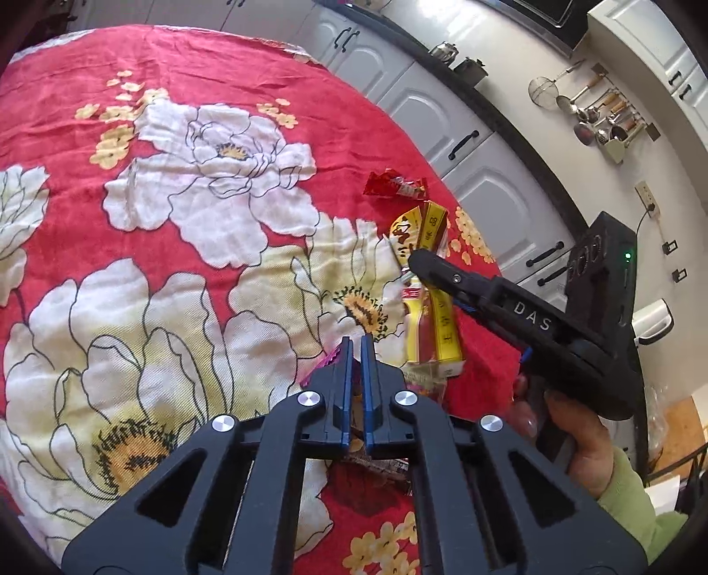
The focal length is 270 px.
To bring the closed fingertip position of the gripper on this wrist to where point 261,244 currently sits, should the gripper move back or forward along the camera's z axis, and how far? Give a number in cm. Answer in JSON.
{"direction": "forward", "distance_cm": 1.9}

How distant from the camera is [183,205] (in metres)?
0.126

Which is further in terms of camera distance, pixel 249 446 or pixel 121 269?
pixel 121 269

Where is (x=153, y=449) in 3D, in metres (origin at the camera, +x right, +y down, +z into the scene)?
(-0.075, 0.063, 0.067)

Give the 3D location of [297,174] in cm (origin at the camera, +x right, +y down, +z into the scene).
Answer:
(-4.4, -8.5, 19.9)

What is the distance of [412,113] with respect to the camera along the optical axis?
2.571 ft

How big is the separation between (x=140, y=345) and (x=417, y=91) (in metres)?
0.990

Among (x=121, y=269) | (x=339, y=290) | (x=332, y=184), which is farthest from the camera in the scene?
(x=332, y=184)

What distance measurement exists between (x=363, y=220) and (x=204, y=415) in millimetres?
183

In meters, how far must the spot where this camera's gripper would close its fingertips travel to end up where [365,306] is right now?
0.052

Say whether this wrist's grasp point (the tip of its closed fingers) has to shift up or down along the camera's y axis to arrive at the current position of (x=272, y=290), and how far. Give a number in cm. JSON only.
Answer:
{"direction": "up", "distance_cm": 3.0}

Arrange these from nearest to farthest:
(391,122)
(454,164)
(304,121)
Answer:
(304,121) < (391,122) < (454,164)

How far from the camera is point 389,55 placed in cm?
75.9

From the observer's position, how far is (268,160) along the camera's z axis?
18.8 centimetres

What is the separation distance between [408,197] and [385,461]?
25.1 centimetres

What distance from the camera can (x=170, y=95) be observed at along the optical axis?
0.151m

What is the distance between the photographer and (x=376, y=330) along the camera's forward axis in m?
0.173

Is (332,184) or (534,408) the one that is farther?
(332,184)

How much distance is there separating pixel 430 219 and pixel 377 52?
103.6cm

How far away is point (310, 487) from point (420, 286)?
0.148 meters

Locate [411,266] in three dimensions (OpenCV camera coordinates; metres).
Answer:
(0.040, -0.011, 0.185)

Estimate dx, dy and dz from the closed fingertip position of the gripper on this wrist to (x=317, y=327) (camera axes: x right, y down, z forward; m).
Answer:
(-0.019, -0.010, 0.017)

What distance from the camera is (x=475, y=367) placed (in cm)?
22.4

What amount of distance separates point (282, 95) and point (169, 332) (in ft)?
0.951

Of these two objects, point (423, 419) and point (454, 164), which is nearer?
point (423, 419)

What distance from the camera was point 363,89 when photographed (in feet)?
2.894

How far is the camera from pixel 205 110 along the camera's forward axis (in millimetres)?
170
